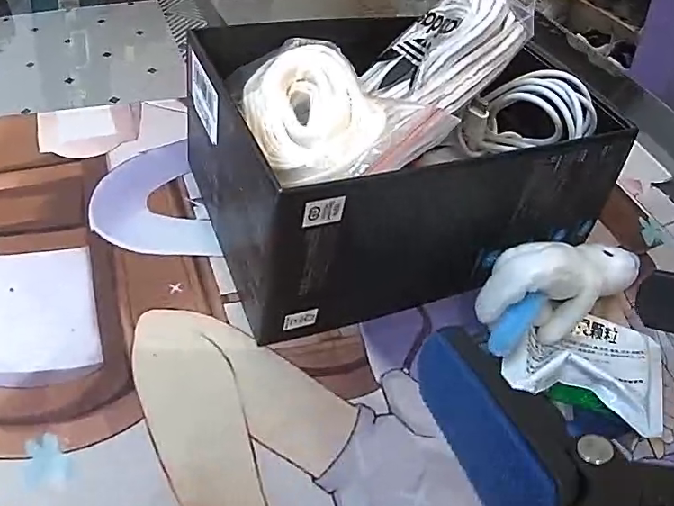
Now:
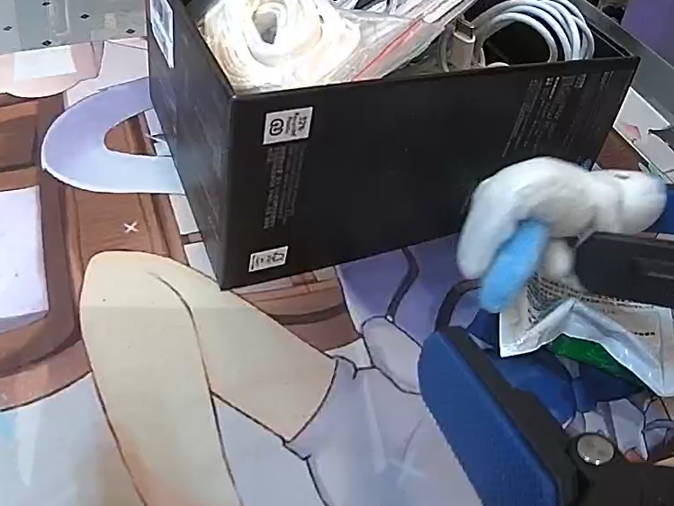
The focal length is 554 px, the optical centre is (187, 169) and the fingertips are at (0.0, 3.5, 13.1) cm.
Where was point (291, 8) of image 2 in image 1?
[323, 90]
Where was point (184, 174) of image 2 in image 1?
[224, 239]
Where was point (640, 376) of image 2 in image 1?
[627, 420]
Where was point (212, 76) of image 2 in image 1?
[254, 159]
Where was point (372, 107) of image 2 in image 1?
[396, 192]
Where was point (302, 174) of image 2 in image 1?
[334, 250]
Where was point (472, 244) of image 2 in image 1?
[482, 307]
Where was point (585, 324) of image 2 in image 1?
[578, 373]
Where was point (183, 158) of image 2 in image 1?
[222, 225]
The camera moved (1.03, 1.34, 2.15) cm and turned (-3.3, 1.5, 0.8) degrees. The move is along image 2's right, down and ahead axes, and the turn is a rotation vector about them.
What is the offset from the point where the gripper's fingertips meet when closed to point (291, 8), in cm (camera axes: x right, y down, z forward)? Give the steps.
Match in image 1: (323, 90)
Lens distortion: too large to triangulate
Depth by eye ≈ 18.5 cm
Right of the camera ≈ 3.6 cm
Down from the camera ≈ -5.6 cm
From the fingertips = (right, down, depth) - fingertips = (3.6, -5.6, 18.5) - (0.0, 3.5, 13.1) = (3.6, -9.1, 5.4) cm
Between the fingers? no
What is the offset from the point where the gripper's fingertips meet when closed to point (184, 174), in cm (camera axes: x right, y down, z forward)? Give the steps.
Match in image 1: (224, 239)
Lens distortion: small
With the camera's turn undone = (224, 239) rotated by (3.3, -1.5, -0.8) degrees = (210, 206)
Disparity in y = 206 - 174 = 32 px
Pixels from centre = 206 - 169 = 37 px
Depth = (focal length × move down - pixels from centre × move ahead) / disparity = (554 × 1.34 - 37 × 2.15) / 32 = (742.36 - 79.55) / 32 = 662.81 / 32 = 20.7 cm
Right of the camera = (x - centre x) × depth / focal length = (184 - 187) × 20.7 / 554 = -0.1 cm
Down from the camera = (y - centre y) × depth / focal length = (174 - 169) × 20.7 / 554 = 0.2 cm
From the fingertips = (right, down, depth) - fingertips = (-0.1, 0.2, 20.7) - (0.0, 3.5, 13.1) = (-0.1, -3.3, 7.6) cm
Between the fingers? no
